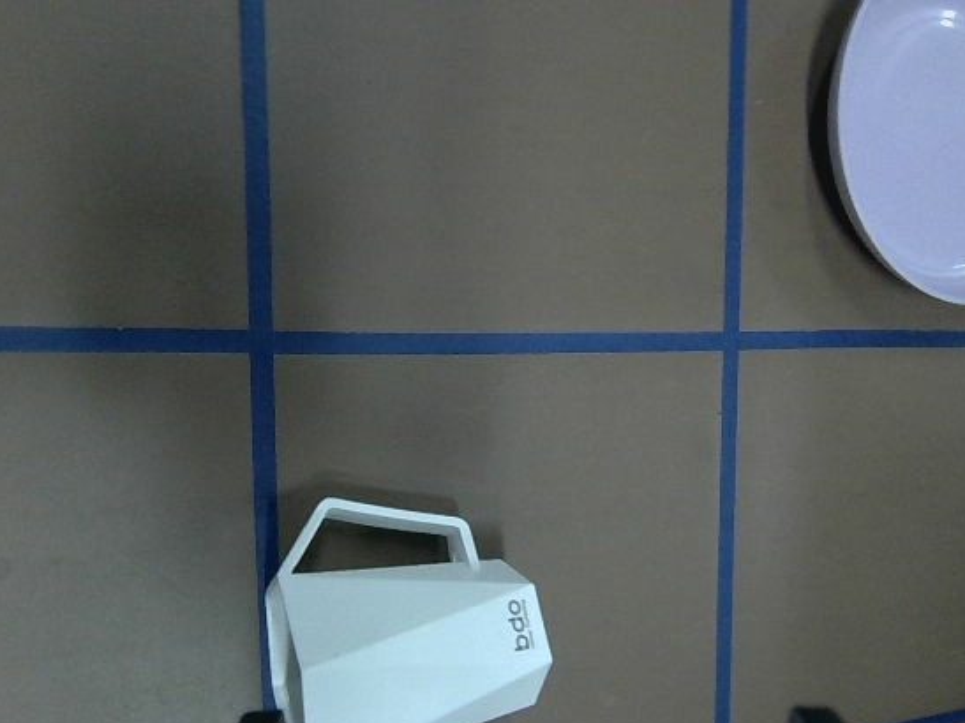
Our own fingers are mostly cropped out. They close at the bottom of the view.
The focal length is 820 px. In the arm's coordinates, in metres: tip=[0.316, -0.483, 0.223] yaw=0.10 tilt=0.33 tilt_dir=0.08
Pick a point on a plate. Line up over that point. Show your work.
Plate: pixel (934, 92)
Going straight down, the gripper lands at: (352, 509)
Offset right in the image ≈ 0.328 m
Offset up in the image ≈ 0.207 m
Image right, in the arm's axes = (cos(yaw), sin(yaw)) = (cos(0.10), sin(0.10)) = (0.995, 0.100)
Image up, in the arm's axes = (-sin(yaw), cos(yaw)) = (-0.100, 0.995)
Move = offset right · image right + offset up · image up = 0.328 · (0.995, 0.100) + 0.207 · (-0.100, 0.995) = (0.306, 0.239) m
New position = tip + move = (0.316, -0.483) + (0.306, 0.239) = (0.622, -0.244) m
Distance to move = √(0.306² + 0.239²) = 0.388 m
Lined up before the move (within 0.02 m)? 0.388 ≥ 0.02, so no
